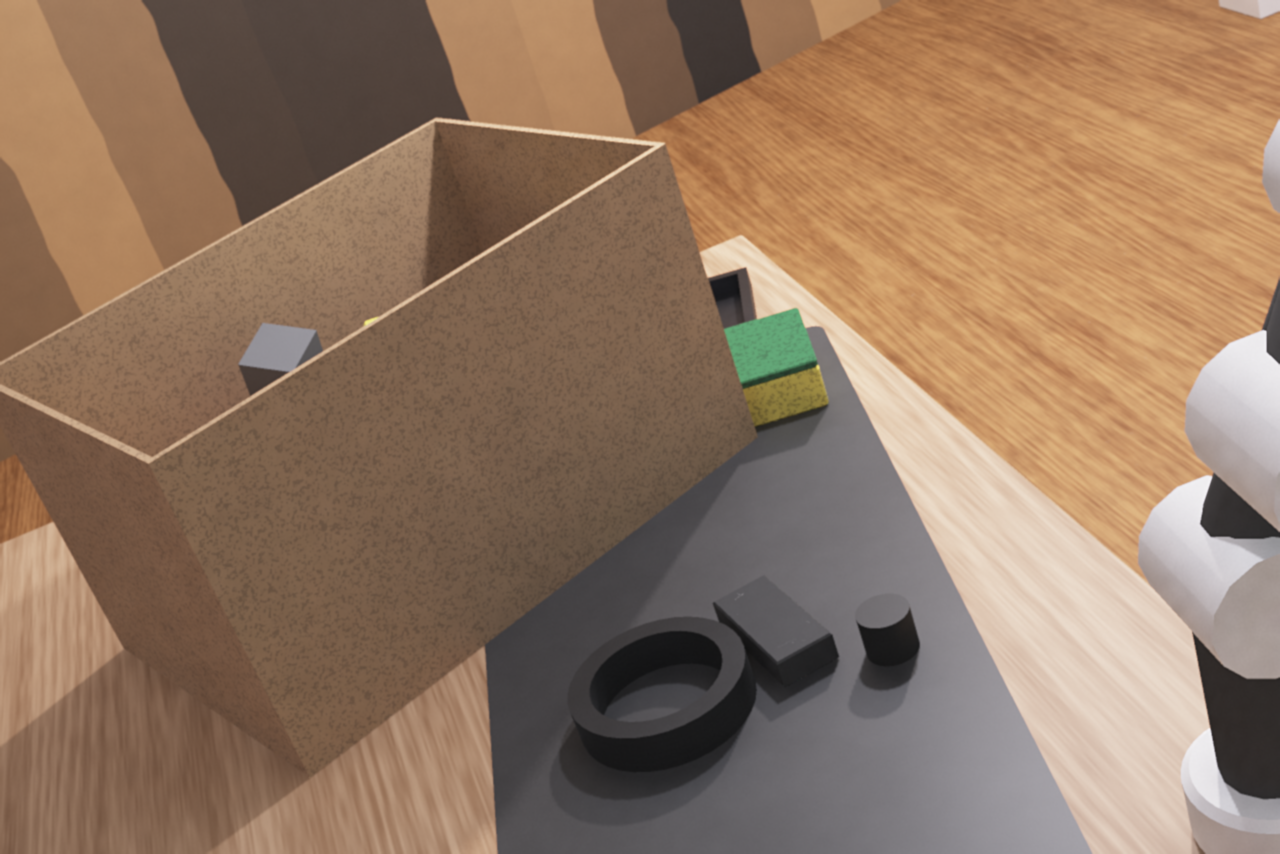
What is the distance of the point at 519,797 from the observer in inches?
36.85

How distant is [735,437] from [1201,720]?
1.379ft

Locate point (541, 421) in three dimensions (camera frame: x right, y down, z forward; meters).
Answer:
(-0.060, -0.003, 1.067)

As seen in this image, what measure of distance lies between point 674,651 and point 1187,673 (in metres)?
0.282

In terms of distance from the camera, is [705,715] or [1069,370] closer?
[705,715]

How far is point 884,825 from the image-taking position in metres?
0.836

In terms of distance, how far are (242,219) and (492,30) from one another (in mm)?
673

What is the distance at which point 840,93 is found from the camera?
3820mm

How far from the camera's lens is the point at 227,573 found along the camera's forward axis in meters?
0.948

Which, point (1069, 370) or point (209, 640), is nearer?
point (209, 640)

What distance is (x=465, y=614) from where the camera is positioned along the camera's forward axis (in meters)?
1.058

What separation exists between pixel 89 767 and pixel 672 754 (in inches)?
15.84

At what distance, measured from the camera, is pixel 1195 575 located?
683 mm

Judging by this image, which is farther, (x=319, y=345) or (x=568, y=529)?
(x=319, y=345)

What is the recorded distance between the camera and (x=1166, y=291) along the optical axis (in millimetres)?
2651

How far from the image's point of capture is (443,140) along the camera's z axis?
1.281 meters

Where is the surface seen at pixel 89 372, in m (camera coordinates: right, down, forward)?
(-0.361, -0.036, 1.144)
